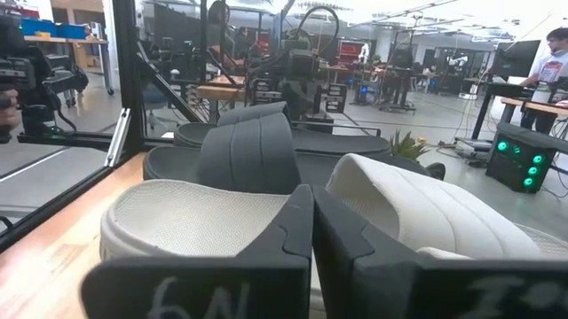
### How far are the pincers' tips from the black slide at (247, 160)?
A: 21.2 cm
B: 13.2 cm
B

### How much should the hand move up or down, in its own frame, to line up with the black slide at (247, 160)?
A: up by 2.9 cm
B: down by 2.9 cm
B

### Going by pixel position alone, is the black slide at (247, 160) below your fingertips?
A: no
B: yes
A

